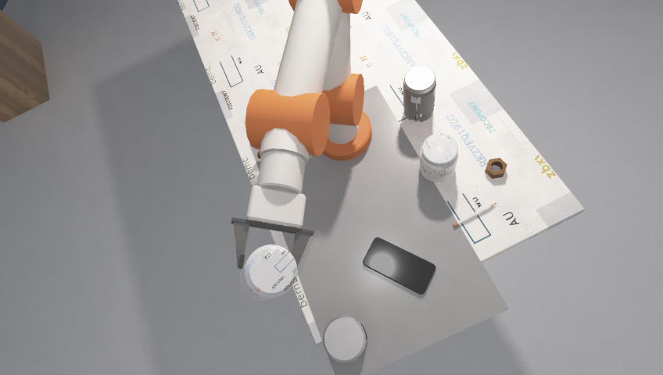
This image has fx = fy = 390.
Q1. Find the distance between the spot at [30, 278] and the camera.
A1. Around 2051 millimeters

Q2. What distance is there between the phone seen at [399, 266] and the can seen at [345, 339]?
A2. Around 185 millimeters

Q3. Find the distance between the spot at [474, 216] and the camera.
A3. Around 828 millimeters

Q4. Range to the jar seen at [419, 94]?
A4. Around 837 millimeters

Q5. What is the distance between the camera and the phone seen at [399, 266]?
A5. Around 815 millimeters

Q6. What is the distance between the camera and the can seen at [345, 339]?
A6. Around 756 millimeters

